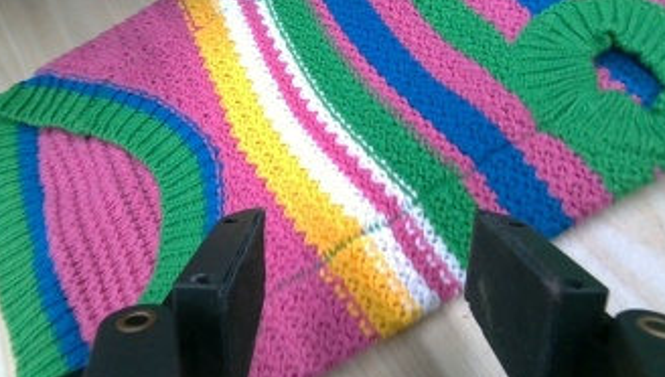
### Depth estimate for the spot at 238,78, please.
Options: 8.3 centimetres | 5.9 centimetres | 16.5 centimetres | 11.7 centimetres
16.5 centimetres

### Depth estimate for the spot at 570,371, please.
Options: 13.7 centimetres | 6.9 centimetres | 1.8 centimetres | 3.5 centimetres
6.9 centimetres

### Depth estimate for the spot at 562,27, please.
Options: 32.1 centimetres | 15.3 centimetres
15.3 centimetres

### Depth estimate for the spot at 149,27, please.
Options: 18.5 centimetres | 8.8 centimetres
18.5 centimetres

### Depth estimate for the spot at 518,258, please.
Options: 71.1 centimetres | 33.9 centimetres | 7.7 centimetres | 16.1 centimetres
7.7 centimetres

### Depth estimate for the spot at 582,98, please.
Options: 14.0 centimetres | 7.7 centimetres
14.0 centimetres

